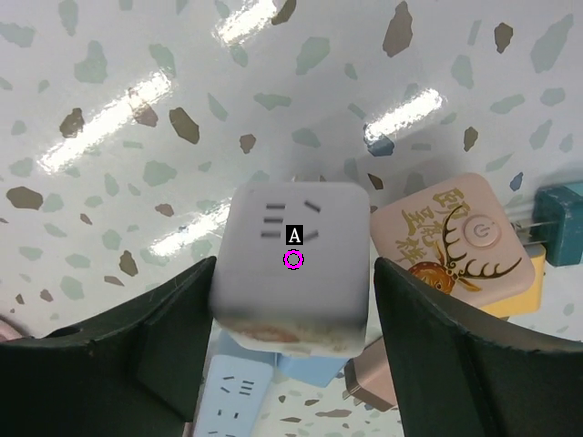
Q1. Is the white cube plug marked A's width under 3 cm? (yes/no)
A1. No.

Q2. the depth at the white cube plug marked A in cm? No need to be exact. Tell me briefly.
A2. Somewhere near 13 cm.

